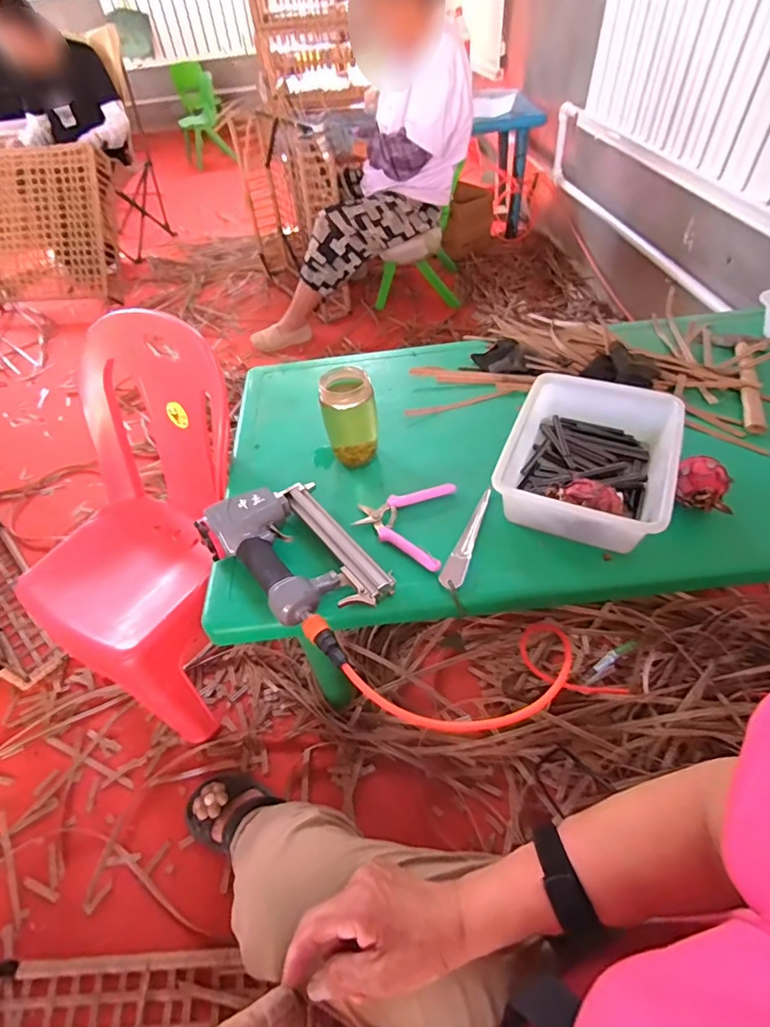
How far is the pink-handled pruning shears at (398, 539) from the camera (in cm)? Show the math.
Opposite edges: (354, 523), (456, 487)
True size parallel to the image plane ≈ 15.1 cm
Apparent size = √((456 - 354)² + (523 - 487)²) = 108 px
Focal length ≈ 490 px
Depth = focal length × true size / apparent size = 490 × 15.1 / 108 = 68.5 cm
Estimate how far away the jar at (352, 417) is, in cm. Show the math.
Opposite edges: (340, 367), (364, 466)
True size parallel to the image plane ≈ 15.0 cm
Apparent size = √((364 - 340)² + (466 - 367)²) = 102 px
Depth = focal length × true size / apparent size = 490 × 15.0 / 102 = 72.1 cm
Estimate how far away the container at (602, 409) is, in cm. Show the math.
Opposite edges: (493, 470), (674, 504)
True size parallel to the image plane ≈ 26.3 cm
Apparent size = √((674 - 493)² + (504 - 470)²) = 184 px
Depth = focal length × true size / apparent size = 490 × 26.3 / 184 = 70.0 cm
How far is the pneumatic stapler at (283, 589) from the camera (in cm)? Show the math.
Opposite edges: (198, 522), (393, 591)
True size parallel to the image plane ≈ 25.6 cm
Apparent size = √((393 - 198)² + (591 - 522)²) = 207 px
Depth = focal length × true size / apparent size = 490 × 25.6 / 207 = 60.6 cm
